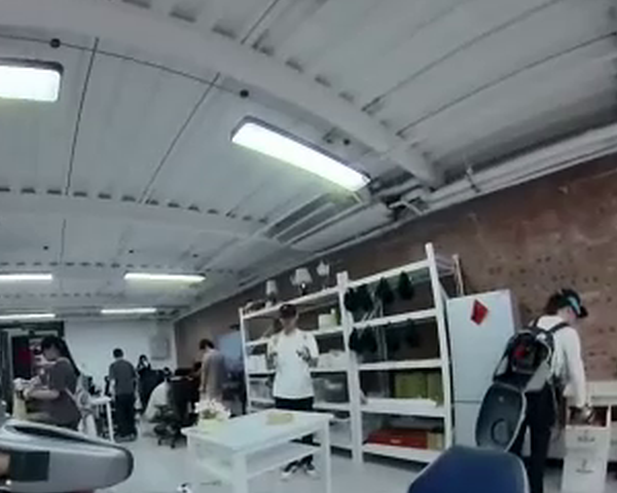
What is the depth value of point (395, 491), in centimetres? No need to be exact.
Approx. 200 centimetres
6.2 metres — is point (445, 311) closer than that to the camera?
Yes
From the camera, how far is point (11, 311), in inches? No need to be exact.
Approx. 142 inches
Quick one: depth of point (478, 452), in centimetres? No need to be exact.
Approx. 87 centimetres
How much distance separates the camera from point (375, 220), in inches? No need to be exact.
Approx. 145 inches
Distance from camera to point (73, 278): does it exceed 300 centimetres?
Yes
